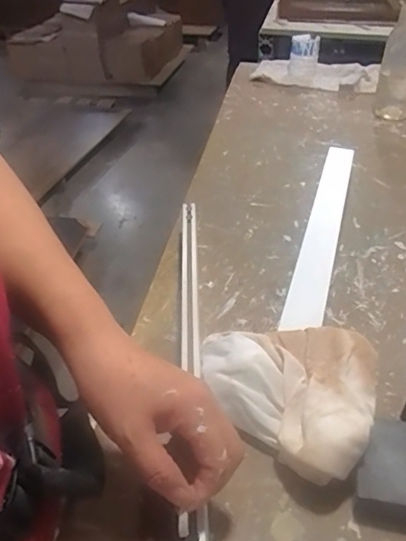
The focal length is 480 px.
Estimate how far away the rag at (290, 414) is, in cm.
41.7
